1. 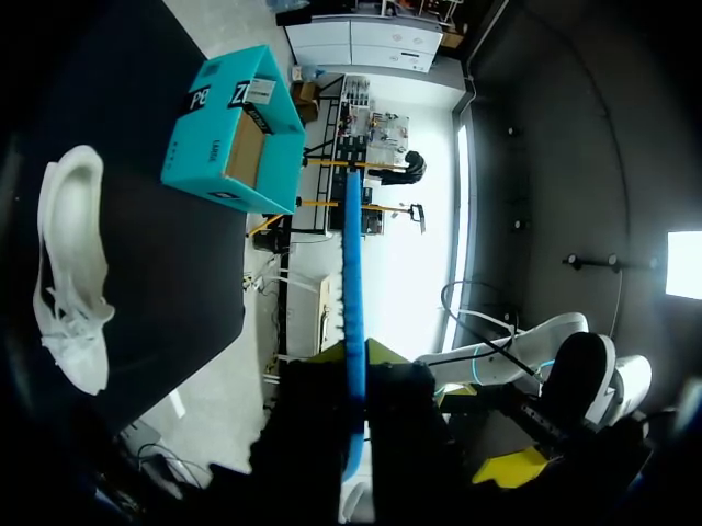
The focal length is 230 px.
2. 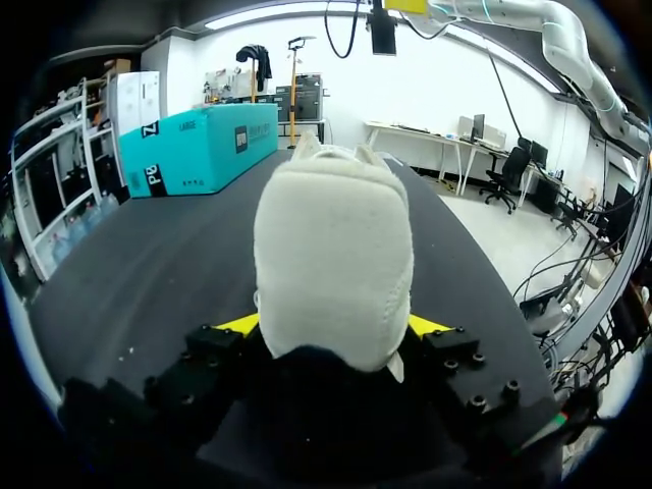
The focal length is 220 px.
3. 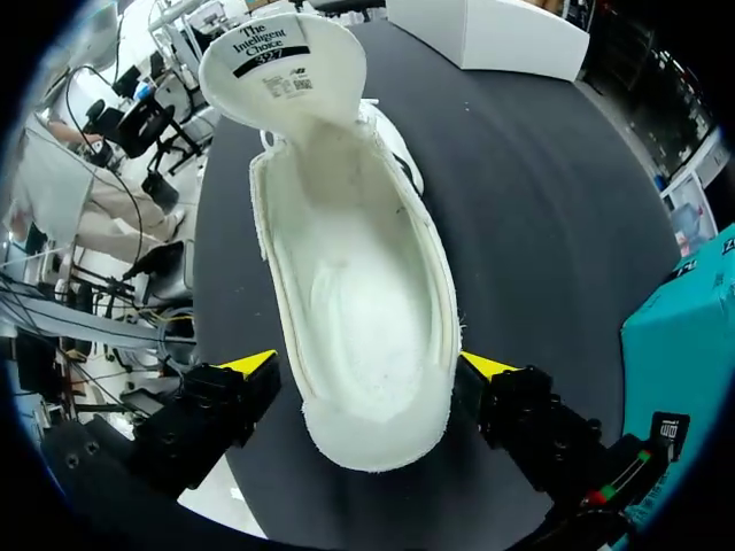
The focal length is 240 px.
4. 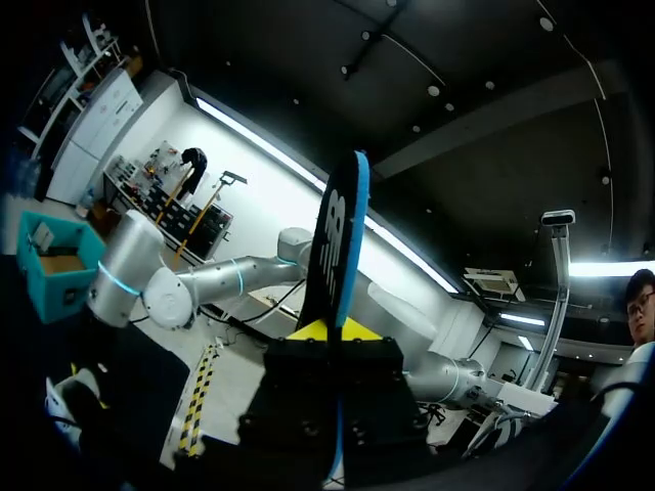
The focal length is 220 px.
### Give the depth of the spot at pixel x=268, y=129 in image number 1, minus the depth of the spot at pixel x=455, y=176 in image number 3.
0.4m

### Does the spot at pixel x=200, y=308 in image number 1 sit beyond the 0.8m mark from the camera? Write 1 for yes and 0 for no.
0

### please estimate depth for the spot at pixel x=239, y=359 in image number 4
about 2.1m

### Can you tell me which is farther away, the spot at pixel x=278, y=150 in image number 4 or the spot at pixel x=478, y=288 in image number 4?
the spot at pixel x=478, y=288 in image number 4

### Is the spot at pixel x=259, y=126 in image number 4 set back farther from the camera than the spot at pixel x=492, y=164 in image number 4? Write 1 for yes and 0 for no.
1

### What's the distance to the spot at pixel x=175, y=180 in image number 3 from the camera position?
about 1.4m

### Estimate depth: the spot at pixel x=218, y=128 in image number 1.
about 0.3m

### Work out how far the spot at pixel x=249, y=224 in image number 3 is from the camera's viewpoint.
about 0.2m

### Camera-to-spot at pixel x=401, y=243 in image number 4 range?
about 3.4m

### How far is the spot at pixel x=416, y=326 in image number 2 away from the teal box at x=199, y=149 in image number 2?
about 0.4m

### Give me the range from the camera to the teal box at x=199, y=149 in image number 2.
about 0.3m

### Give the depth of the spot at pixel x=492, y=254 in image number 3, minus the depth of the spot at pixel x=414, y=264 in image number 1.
-3.0m

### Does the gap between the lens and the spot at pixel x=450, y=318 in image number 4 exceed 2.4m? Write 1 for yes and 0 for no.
1

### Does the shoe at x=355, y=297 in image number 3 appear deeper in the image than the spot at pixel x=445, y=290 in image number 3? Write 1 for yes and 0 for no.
1

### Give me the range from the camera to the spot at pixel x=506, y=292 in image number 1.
about 3.0m

